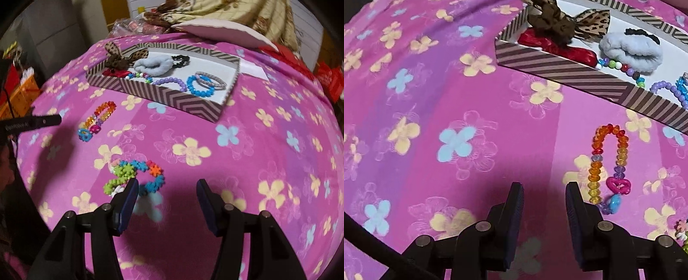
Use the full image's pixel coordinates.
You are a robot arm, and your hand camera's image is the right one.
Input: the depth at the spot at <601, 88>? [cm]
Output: around 19.1 cm
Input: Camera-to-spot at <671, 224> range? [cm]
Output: around 13.8 cm
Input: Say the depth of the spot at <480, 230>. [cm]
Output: around 7.7 cm
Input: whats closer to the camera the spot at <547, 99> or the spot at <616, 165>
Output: the spot at <616, 165>
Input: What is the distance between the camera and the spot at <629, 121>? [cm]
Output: around 19.1 cm
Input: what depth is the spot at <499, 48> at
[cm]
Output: around 20.3 cm
